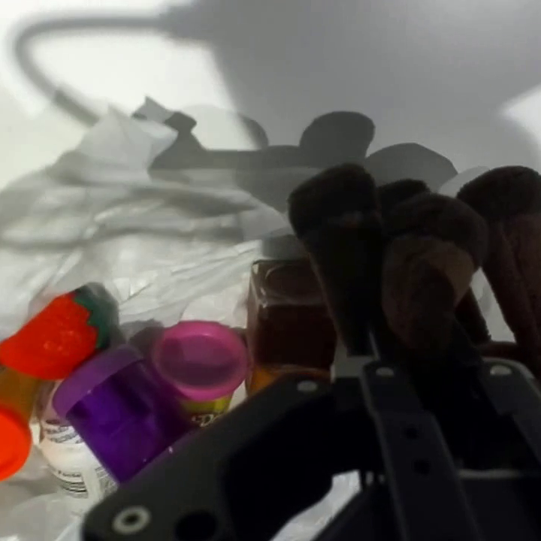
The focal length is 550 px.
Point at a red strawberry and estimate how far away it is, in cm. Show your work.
Pixel: (56, 336)
Edges: (40, 311), (81, 362)
Apparent span = √((81 − 40)² + (362 − 311)²) = 65 px
Physical span ≈ 3.1 cm
Depth = focal length × physical span ÷ apparent span = 550 × 3.1 ÷ 65 = 26.2 cm
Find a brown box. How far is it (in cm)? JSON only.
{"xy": [286, 315], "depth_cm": 26.8}
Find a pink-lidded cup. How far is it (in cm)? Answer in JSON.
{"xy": [199, 361], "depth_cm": 28.6}
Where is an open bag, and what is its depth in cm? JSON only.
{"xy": [107, 196], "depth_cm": 23.4}
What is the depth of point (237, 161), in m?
0.271
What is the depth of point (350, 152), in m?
0.279
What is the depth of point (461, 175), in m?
0.297
